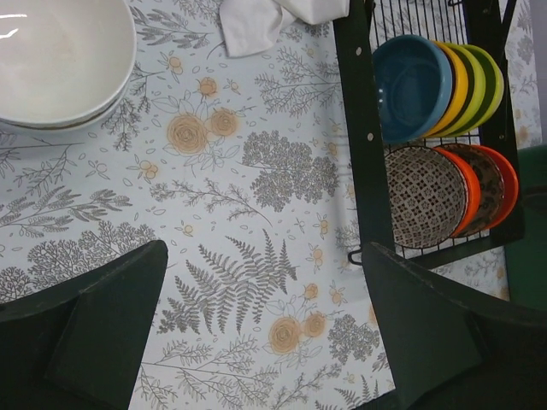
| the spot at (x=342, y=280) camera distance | 0.409 meters |
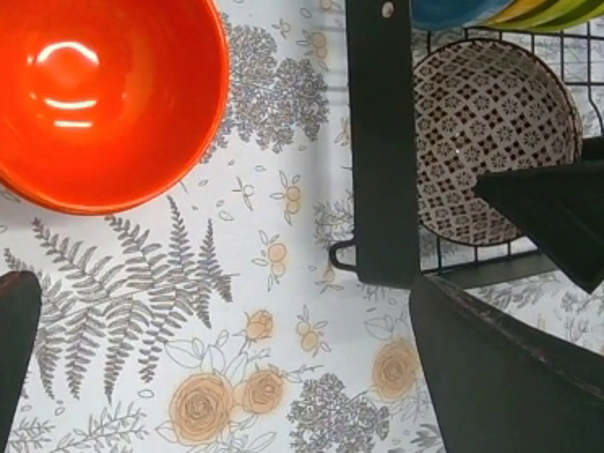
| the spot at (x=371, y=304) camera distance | 0.425 meters |
